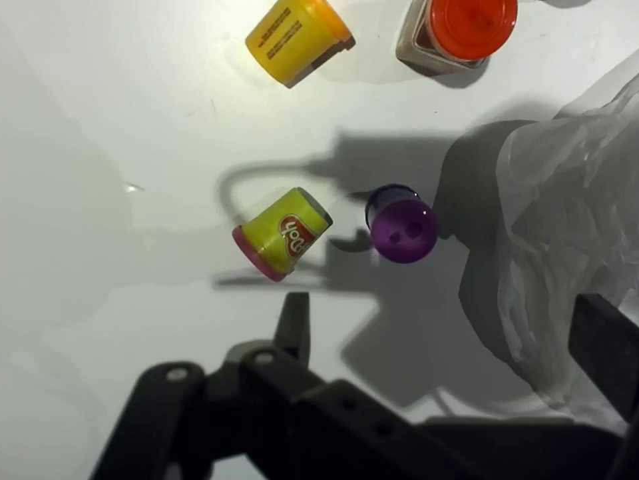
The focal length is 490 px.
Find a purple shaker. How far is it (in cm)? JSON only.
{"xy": [399, 215], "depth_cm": 31.8}
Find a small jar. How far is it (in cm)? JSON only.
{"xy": [456, 31], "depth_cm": 24.1}
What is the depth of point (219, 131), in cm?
35.4
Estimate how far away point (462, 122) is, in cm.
36.1
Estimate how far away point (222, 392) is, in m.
0.111
